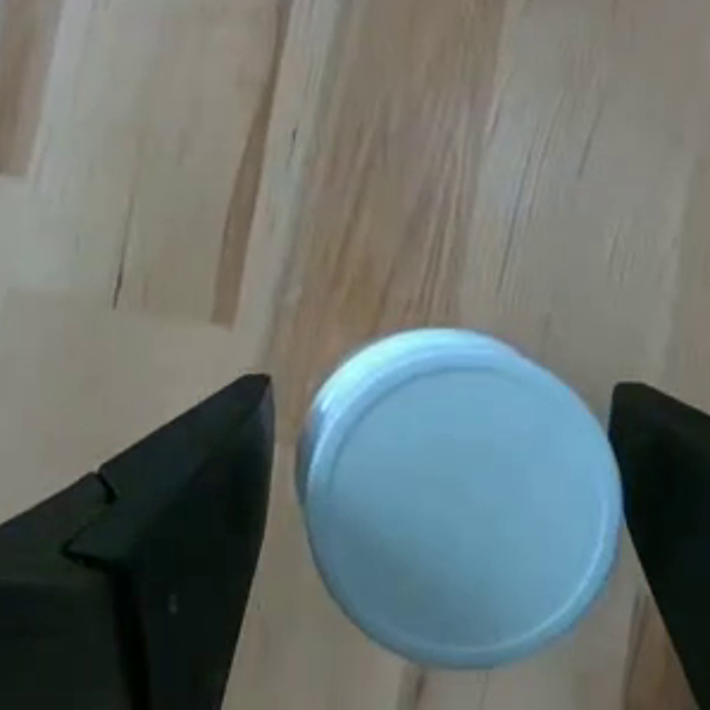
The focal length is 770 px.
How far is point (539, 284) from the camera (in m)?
0.16
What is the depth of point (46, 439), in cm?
15.2
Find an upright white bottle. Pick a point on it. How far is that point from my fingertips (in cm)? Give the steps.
Where the fingertips would meet: at (456, 423), depth ≈ 11.0 cm
Upright white bottle: at (465, 494), depth ≈ 8.5 cm
Forward = object depth − fingertip depth = 8.5 − 11.0 = -2.5 cm
Right of the fingertips ≈ -0.1 cm
Down from the fingertips ≈ 0.4 cm
Distance = √(forward² + right² + down²) = √((-2.5)² + (-0.1)² + 0.4²) = 2.5 cm
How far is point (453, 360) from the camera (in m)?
0.09
